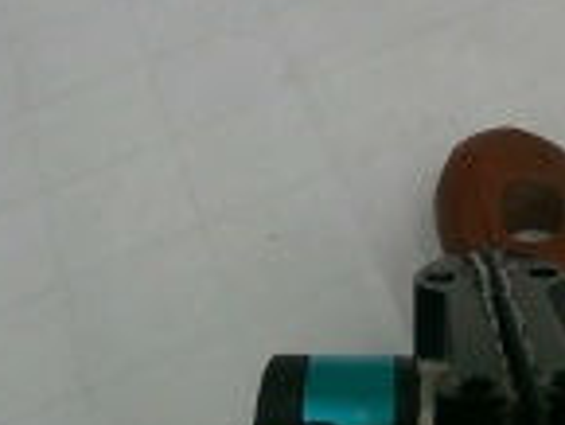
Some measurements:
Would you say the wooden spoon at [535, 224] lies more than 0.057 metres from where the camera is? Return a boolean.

true

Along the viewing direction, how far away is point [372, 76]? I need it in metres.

Close to 0.147 metres.

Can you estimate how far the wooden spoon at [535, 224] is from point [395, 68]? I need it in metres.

Straight line: 0.050 metres.

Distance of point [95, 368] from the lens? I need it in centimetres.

I'd say 13.1 centimetres.

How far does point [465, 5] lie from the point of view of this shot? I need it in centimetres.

Close to 14.9 centimetres.

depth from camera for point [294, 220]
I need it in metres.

0.135 metres, roughly.

